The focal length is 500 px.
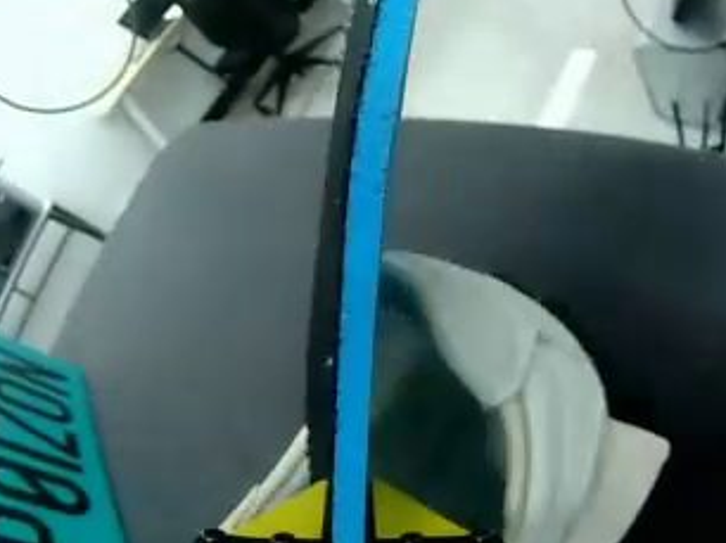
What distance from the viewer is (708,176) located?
0.183 m

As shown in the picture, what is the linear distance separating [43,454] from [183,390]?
6.19 inches

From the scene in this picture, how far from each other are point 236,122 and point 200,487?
0.446 m

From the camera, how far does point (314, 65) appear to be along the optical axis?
7.686 ft

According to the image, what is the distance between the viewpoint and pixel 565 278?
0.211m

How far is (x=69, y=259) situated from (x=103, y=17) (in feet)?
4.778

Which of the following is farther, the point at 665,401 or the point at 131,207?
the point at 131,207

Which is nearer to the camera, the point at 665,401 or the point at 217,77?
the point at 665,401

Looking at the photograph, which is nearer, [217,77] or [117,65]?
[117,65]

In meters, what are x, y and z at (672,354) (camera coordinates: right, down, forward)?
(0.118, 0.030, 0.163)

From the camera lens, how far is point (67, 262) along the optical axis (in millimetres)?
2639

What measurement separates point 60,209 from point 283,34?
59.13 inches

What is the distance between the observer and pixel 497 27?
5.522 feet

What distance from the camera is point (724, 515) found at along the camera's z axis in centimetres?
12.1

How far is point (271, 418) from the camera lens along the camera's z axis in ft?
0.962

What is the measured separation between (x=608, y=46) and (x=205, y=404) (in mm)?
1484

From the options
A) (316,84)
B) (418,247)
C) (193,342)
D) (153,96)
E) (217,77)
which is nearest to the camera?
(418,247)

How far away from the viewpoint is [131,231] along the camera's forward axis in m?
0.687

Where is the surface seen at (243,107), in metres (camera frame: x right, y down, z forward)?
(-0.697, -0.966, 2.775)

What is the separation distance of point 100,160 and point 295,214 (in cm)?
272.9

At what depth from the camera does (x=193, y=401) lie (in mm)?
358

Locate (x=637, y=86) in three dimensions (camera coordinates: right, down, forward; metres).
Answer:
(0.735, -0.506, 1.140)

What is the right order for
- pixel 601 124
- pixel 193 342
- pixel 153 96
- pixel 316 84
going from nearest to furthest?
pixel 193 342
pixel 601 124
pixel 316 84
pixel 153 96
